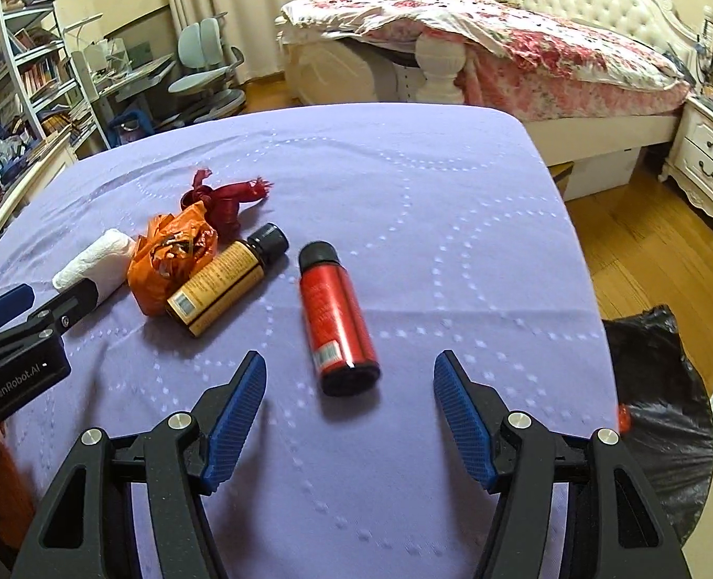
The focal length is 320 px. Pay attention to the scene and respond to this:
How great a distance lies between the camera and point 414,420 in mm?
113

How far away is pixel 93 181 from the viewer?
1.005ft

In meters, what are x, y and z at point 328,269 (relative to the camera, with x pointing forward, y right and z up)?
(0.138, -0.012, 0.008)

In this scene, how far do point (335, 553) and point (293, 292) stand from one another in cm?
11.9

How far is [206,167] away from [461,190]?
0.223 meters

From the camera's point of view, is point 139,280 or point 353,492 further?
point 139,280

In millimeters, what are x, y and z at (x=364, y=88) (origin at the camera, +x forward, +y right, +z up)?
(791, 24, 567)

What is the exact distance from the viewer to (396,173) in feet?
0.691

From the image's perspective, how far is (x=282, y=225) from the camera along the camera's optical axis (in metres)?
0.192

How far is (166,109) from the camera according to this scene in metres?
2.030

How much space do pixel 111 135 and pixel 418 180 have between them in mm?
2116

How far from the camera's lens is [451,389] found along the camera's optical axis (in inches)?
3.87

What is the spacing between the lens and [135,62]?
1.665m

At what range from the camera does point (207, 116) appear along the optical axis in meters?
1.829

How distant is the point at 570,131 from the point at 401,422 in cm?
99.1

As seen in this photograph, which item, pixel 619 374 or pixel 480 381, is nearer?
pixel 480 381

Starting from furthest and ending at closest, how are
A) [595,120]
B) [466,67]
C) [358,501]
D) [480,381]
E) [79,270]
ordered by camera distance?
[595,120] > [466,67] > [79,270] > [480,381] > [358,501]

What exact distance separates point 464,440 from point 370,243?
116 mm

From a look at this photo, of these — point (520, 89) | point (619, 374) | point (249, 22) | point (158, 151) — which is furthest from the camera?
point (249, 22)

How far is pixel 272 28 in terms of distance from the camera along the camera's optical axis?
6.383 feet

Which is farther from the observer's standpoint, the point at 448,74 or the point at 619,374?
the point at 448,74

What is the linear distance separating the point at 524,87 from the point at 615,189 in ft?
3.143

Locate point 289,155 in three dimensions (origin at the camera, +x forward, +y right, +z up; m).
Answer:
(0.248, -0.056, 0.110)
